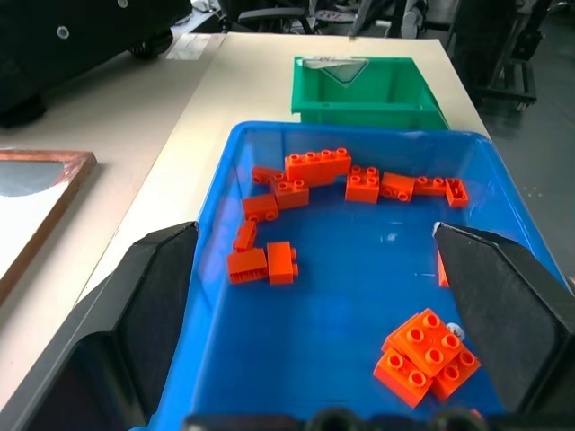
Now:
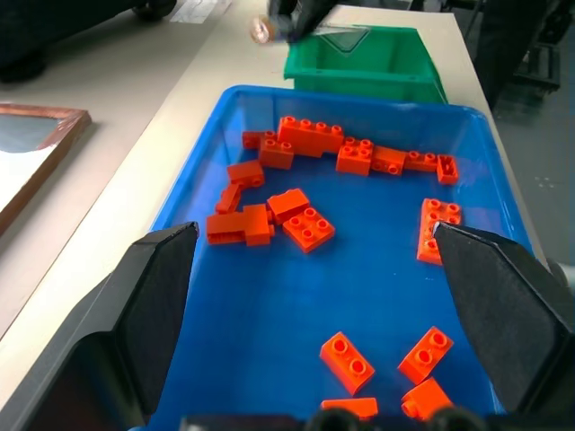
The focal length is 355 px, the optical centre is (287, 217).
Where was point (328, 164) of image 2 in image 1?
[338, 195]
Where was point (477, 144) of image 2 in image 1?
[486, 168]
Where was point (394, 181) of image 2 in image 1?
[406, 208]
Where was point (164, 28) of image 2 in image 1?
[161, 65]
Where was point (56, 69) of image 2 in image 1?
[56, 112]
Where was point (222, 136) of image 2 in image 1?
[235, 173]
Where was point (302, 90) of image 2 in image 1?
[309, 123]
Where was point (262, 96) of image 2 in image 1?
[270, 131]
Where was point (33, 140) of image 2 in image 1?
[39, 186]
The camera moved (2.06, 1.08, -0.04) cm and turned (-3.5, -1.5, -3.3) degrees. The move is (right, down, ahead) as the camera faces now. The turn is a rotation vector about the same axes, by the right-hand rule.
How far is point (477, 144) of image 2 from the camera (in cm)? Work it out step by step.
In image 1: (486, 168)
Lens distortion: small
Corrected for the turn = (486, 168) rotated by (3.5, 1.5, 3.3) degrees = (504, 157)
Disparity in x = 504 − 477 = 27 px
Pixels from centre = 504 − 287 = 217 px
Depth = (focal length × move right − pixels from centre × move ahead) / disparity = (355 × 2.06 − 217 × (-0.04)) / 27 = (731.3 − (-8.68)) / 27 = 739.98 / 27 = 27.4 cm
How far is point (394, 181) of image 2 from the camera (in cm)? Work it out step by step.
In image 1: (406, 208)
Lens distortion: small
Corrected for the turn = (406, 208) rotated by (3.5, 1.5, 3.3) degrees = (418, 193)
Disparity in x = 418 − 394 = 24 px
Pixels from centre = 418 − 287 = 131 px
Depth = (focal length × move right − pixels from centre × move ahead) / disparity = (355 × 2.06 − 131 × (-0.04)) / 24 = (731.3 − (-5.24)) / 24 = 736.54 / 24 = 30.7 cm
